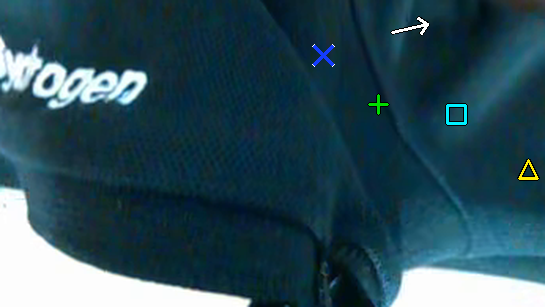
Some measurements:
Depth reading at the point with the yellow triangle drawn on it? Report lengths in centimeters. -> 26.3 centimetres.
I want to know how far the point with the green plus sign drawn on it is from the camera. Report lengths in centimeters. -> 23.0 centimetres.
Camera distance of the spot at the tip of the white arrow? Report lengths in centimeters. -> 22.4 centimetres.
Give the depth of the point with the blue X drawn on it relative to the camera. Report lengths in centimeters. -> 20.3 centimetres.
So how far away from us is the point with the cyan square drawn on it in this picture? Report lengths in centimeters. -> 24.4 centimetres.
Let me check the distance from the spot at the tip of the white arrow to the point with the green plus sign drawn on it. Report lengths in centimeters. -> 4.3 centimetres.
